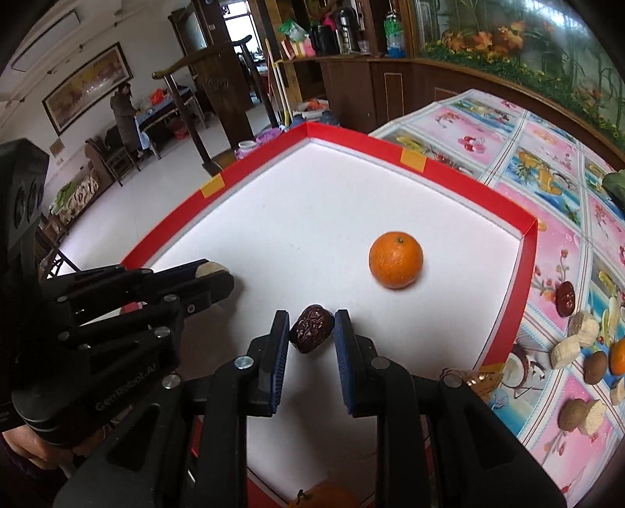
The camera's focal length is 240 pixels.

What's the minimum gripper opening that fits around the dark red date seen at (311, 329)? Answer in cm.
Just about 2.5 cm.

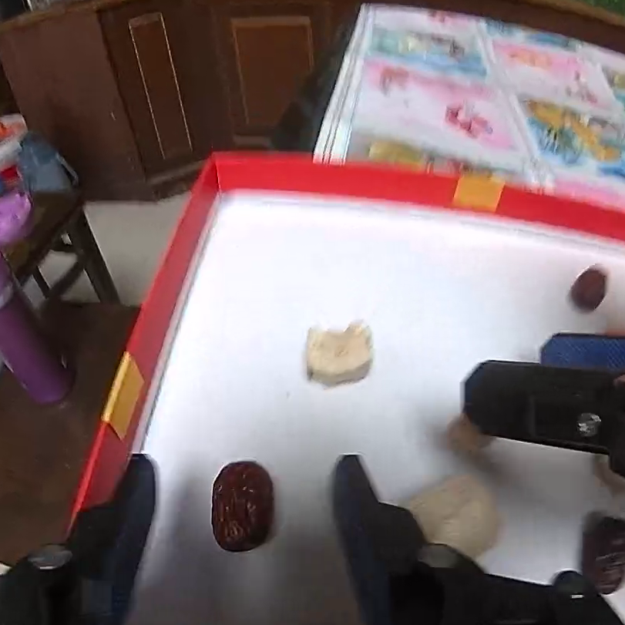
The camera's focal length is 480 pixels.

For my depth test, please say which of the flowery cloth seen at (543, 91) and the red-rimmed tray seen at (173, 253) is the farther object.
The flowery cloth is farther.

